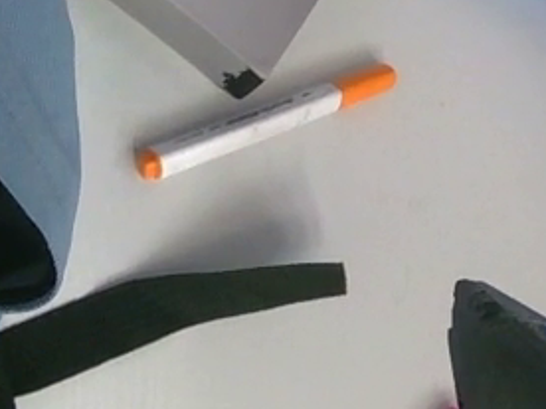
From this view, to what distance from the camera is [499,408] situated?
0.127 meters

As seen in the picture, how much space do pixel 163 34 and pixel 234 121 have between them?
46 mm

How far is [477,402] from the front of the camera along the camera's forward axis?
0.137 m

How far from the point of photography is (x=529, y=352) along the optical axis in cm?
11.5

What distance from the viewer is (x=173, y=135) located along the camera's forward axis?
1.125 feet

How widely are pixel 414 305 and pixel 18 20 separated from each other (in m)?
0.224

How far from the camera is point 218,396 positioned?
34.4cm

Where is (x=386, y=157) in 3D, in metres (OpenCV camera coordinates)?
(0.050, -0.021, 0.384)

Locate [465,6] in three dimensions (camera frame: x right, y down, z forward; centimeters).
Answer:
(9.0, -9.3, 40.7)

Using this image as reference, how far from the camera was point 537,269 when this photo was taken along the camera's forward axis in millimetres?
415

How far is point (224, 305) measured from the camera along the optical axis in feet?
1.113

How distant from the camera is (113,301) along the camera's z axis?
32.3 cm

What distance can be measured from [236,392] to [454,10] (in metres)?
0.203

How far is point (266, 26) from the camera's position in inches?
12.76

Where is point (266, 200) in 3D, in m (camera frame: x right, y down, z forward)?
(-0.004, -0.002, 0.358)

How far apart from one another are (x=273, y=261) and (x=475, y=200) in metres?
0.107
